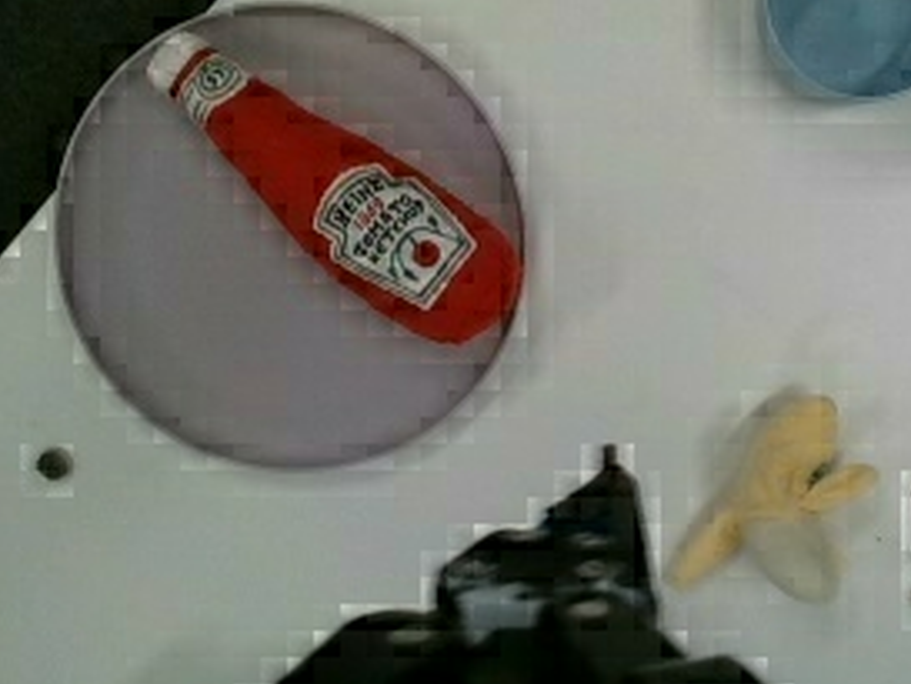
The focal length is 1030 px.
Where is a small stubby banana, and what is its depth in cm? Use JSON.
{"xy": [775, 502], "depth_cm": 56.9}
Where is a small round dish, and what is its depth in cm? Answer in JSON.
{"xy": [869, 15], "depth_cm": 57.3}
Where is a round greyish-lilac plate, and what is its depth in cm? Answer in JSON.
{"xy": [151, 352], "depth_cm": 57.4}
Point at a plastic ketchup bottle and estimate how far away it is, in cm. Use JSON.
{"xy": [345, 225], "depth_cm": 51.7}
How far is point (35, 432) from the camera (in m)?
0.572
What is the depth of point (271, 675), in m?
0.569
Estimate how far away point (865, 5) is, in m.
0.573
